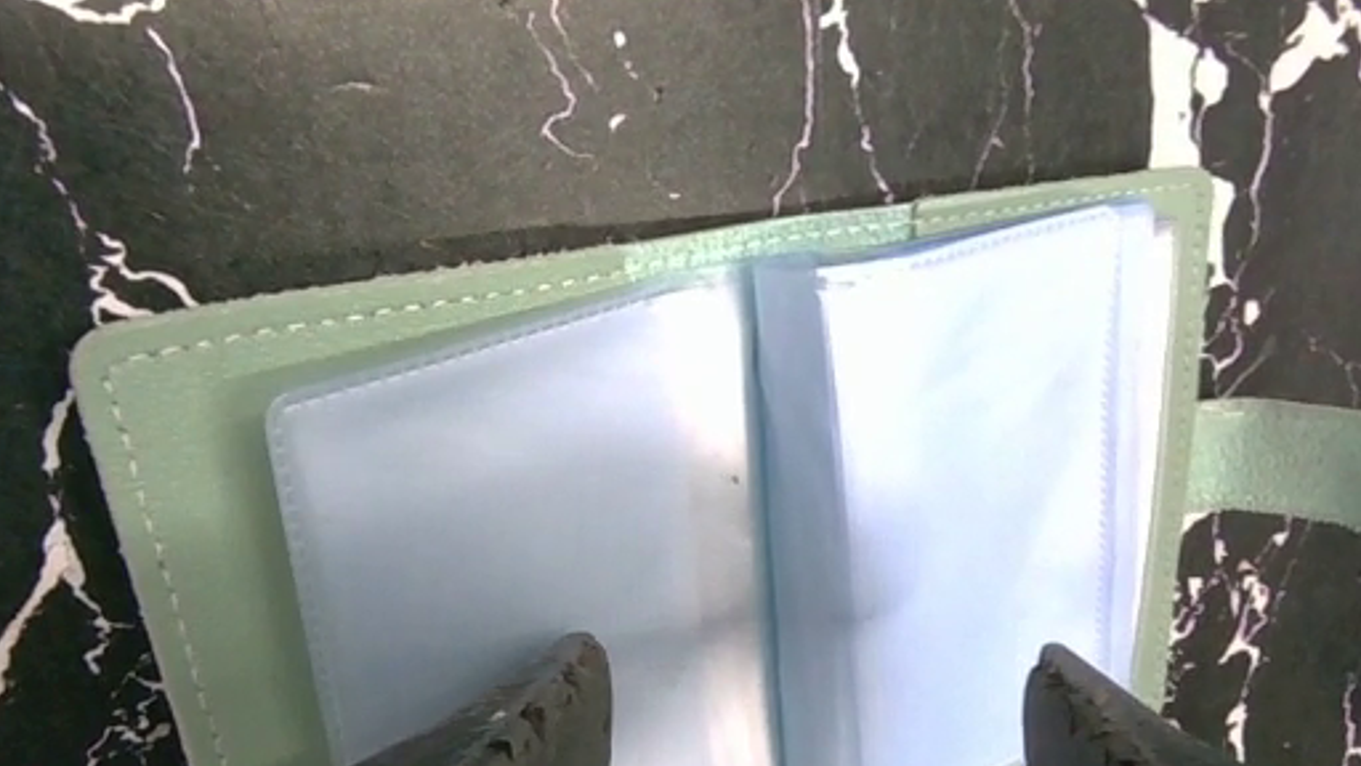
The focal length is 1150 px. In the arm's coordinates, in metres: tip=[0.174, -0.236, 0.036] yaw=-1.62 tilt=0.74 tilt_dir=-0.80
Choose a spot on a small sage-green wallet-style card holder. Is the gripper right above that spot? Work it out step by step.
Small sage-green wallet-style card holder: pixel (822, 453)
Spot straight below the gripper: (748, 612)
Offset right in the picture ≈ 0.009 m
Offset up in the picture ≈ 0.023 m
Picture right, in the arm's axes = (cos(yaw), sin(yaw)) = (cos(-1.62), sin(-1.62)) = (-0.049, -0.999)
Picture up, in the arm's axes = (-sin(yaw), cos(yaw)) = (0.999, -0.049)
Move = offset right * picture right + offset up * picture up = 0.009 * (-0.049, -0.999) + 0.023 * (0.999, -0.049) = (0.023, -0.010) m
Target = tip + move = (0.174, -0.236) + (0.023, -0.010) = (0.197, -0.246) m
Distance to move = sqrt(0.023^2 + (-0.010)^2) = 0.025 m
Lined up (within 0.02 m)? 0.025 >= 0.02, so no
